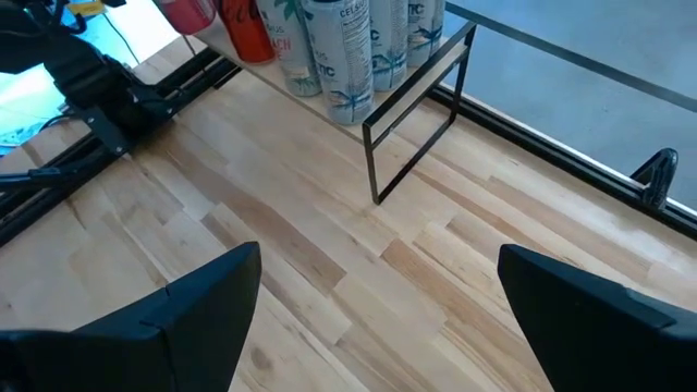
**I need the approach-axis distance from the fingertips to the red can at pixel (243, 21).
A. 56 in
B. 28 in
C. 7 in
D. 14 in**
D

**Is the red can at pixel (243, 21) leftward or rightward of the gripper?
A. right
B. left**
B

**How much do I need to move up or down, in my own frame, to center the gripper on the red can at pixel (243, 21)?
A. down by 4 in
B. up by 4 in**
B

